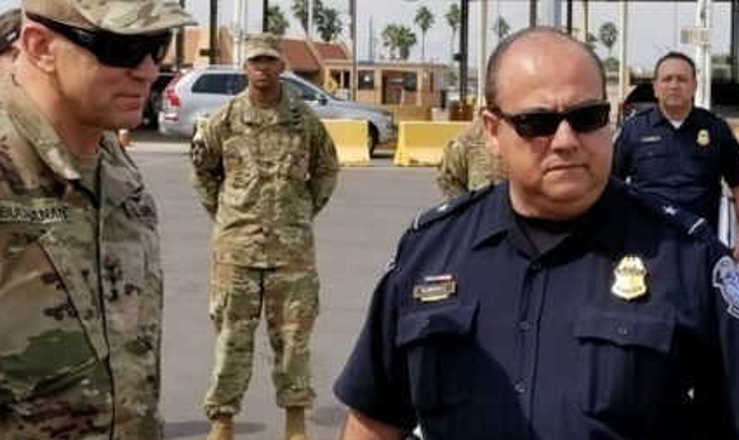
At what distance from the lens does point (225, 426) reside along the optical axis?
6520mm

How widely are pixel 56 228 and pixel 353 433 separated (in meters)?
0.83

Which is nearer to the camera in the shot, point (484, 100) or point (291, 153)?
point (484, 100)

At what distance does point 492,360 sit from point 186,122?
24.8m

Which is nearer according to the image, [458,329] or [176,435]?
[458,329]

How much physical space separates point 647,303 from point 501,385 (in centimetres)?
34

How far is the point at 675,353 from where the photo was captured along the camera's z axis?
2756 mm

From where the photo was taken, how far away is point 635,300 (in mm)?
2782

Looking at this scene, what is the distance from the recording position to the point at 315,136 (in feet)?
24.0

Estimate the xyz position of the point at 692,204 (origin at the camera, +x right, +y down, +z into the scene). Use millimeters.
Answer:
(1903, -94, 8164)

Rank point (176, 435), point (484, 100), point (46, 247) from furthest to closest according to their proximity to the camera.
point (176, 435) > point (484, 100) > point (46, 247)

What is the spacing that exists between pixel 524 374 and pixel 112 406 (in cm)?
83

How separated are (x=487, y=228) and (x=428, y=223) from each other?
0.17 meters

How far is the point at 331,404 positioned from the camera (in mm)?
7681

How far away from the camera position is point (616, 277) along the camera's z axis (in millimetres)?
2825

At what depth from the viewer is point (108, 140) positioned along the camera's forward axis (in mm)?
3223

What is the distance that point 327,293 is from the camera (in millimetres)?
11126

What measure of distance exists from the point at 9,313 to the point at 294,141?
4.57 meters

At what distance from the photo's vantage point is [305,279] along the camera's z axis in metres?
6.97

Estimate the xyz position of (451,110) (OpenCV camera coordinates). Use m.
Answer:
(2.01, -2.70, 33.94)

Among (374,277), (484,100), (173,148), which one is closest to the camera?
(484,100)

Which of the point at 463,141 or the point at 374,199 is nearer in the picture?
the point at 463,141

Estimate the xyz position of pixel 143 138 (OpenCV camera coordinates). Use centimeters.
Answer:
(-499, -180, 3024)
